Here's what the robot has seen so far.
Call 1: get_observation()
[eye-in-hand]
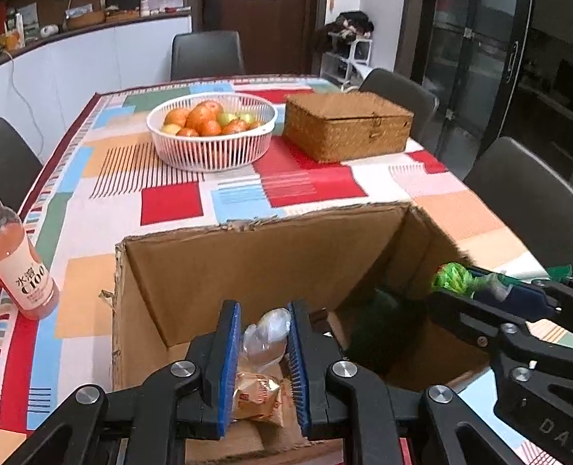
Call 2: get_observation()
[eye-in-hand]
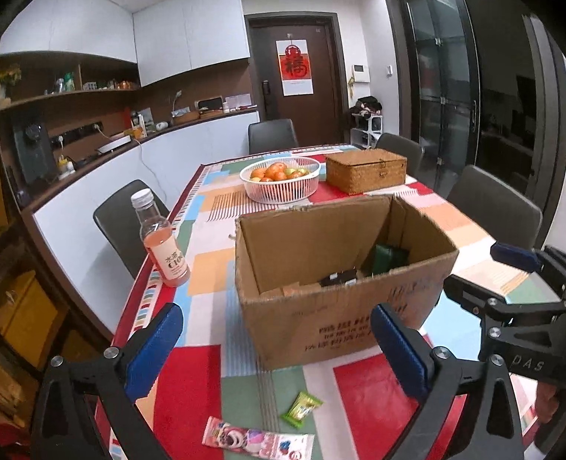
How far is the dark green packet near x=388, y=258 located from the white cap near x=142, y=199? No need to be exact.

40 centimetres

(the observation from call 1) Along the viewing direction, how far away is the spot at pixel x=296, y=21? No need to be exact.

206 centimetres

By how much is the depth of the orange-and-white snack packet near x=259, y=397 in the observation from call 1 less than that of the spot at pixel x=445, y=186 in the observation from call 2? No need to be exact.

126 centimetres

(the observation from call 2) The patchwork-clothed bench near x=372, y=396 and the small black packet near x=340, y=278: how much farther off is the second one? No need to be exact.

15 centimetres

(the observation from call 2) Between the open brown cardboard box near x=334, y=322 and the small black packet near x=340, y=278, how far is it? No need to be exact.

16 centimetres

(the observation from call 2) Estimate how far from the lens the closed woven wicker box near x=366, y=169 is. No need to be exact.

63 centimetres

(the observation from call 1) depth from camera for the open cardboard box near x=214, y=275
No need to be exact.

23 centimetres

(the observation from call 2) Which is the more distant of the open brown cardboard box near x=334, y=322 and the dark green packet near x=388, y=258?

The dark green packet

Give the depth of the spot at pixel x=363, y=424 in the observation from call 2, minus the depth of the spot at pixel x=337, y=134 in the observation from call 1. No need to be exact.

-38 centimetres

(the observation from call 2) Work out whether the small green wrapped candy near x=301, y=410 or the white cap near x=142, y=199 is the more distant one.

The white cap

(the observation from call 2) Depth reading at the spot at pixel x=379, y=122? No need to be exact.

201 centimetres

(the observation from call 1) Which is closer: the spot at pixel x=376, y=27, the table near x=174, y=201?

The table near x=174, y=201

